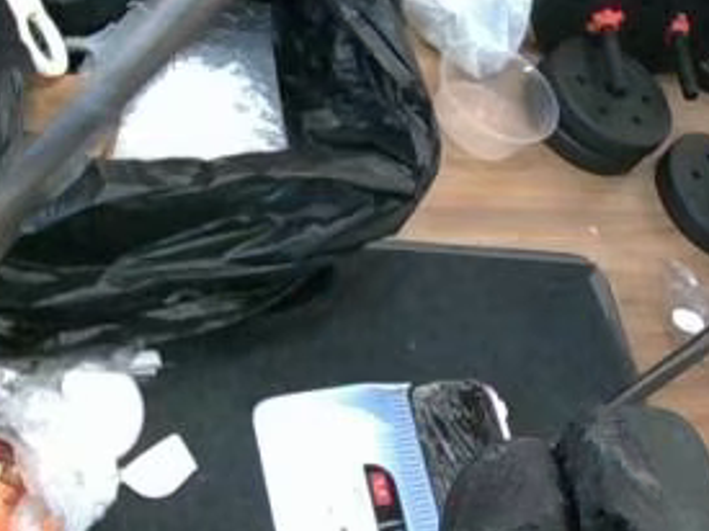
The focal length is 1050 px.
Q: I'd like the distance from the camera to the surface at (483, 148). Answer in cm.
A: 118.7 cm
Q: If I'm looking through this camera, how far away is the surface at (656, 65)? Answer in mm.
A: 1353 mm
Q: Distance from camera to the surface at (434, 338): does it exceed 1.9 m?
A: no
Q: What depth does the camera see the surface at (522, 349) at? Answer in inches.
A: 41.3 in
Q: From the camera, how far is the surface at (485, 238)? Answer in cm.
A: 112.3 cm
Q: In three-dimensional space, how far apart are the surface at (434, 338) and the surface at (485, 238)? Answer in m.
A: 0.166 m
